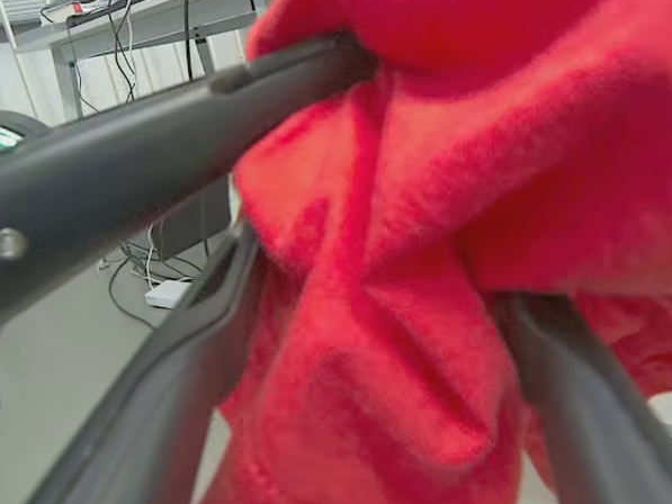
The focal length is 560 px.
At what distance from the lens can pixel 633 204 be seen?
0.193 ft

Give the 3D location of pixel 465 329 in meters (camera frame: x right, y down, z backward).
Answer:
(0.017, 0.010, -0.072)

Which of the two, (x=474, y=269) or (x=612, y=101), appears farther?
(x=474, y=269)

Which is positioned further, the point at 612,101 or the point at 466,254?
the point at 466,254

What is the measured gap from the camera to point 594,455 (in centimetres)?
6.4

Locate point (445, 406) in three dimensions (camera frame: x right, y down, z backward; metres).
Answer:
(0.014, 0.020, -0.072)

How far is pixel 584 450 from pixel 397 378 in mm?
24

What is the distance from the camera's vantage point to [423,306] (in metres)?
0.071

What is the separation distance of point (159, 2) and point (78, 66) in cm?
67.3

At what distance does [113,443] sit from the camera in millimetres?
68

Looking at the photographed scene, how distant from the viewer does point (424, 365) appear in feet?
0.236

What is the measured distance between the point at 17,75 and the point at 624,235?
90.82 inches

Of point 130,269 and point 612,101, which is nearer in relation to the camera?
point 612,101

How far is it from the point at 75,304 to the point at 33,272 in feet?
6.138

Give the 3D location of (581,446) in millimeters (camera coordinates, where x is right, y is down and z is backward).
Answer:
(29, 23, -66)

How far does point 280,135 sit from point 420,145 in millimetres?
35

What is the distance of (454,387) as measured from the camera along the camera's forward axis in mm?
71

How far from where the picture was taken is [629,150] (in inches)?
2.23

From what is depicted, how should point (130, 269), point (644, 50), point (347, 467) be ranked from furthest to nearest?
point (130, 269)
point (347, 467)
point (644, 50)

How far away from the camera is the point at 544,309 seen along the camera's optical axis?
0.084 metres

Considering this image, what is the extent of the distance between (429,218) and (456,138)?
0.034ft

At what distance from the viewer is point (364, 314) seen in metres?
0.072

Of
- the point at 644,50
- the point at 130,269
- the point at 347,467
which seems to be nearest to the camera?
the point at 644,50
